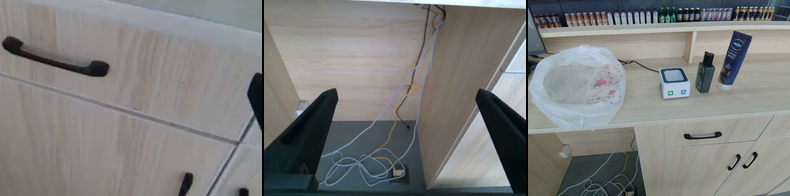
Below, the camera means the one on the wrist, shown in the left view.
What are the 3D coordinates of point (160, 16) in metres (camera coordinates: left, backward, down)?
(-0.025, -0.323, -0.074)

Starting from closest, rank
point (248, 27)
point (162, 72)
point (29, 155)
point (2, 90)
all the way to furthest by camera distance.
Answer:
1. point (248, 27)
2. point (162, 72)
3. point (2, 90)
4. point (29, 155)

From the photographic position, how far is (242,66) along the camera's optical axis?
1.119ft

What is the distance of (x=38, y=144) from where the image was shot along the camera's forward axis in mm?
565

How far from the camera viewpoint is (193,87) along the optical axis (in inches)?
14.78

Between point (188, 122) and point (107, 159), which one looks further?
point (107, 159)

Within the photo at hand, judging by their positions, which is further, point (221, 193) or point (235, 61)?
point (221, 193)

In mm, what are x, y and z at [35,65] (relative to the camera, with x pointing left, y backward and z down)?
(118, -416, -40)

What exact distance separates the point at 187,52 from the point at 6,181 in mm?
569

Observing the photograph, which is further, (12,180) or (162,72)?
(12,180)

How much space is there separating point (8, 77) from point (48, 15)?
0.136m

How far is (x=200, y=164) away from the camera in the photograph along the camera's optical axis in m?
0.473

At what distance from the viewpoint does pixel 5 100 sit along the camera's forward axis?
495 millimetres

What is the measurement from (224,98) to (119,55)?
0.118 m

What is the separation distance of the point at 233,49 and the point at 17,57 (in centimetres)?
24.7

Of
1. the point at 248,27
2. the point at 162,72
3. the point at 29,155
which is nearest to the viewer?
the point at 248,27

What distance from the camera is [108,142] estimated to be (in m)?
0.497

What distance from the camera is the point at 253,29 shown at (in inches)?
12.41

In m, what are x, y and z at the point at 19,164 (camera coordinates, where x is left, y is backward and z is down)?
(0.218, -0.653, 0.128)

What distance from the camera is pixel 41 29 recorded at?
0.371 m

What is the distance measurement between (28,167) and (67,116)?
0.230m

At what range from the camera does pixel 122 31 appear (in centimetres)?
34.4

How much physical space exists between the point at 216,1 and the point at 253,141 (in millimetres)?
171
